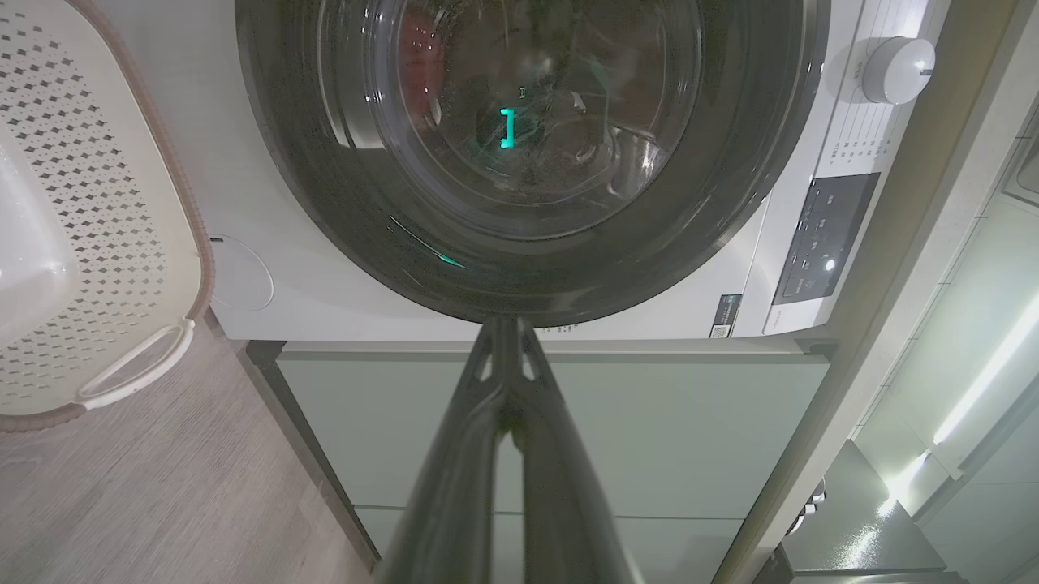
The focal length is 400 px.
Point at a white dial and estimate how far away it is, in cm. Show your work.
Location: (899, 66)
Endpoints: (895, 104), (902, 37)
Span in the image = √((902 − 895)² + (104 − 37)²) = 67 px
True span ≈ 5.4 cm
Distance = focal length × true span / span in the image = 400 × 5.4 / 67 = 32.2 cm
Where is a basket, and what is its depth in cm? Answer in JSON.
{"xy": [120, 290], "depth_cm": 38.4}
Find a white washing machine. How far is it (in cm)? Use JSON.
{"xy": [297, 294], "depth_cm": 50.4}
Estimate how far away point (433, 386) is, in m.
0.578
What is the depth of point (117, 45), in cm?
30.6
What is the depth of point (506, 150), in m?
0.413
